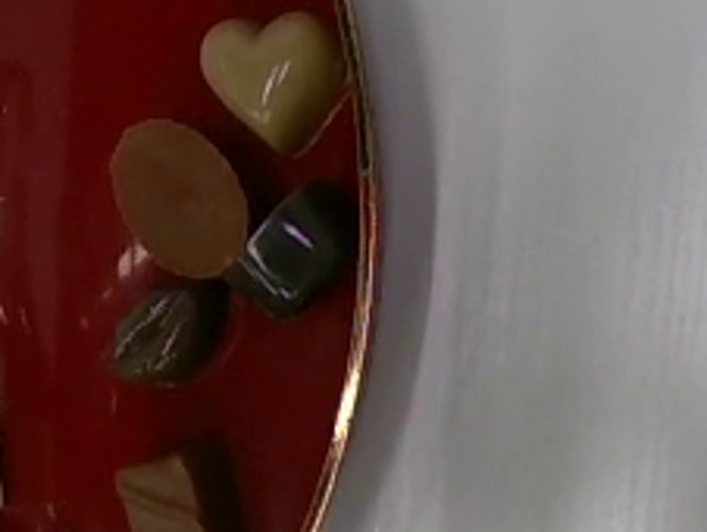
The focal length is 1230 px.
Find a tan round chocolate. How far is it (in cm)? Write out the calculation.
Pixel: (183, 204)
Endpoints: (139, 237), (220, 156)
Size in pixels = √((220 − 139)² + (237 − 156)²) = 115 px
Real size ≈ 2.4 cm
Depth = focal length × real size ÷ size in pixels = 1230 × 2.4 ÷ 115 = 25.7 cm
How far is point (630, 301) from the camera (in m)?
0.239
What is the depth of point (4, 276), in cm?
27.8
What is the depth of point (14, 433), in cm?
28.1
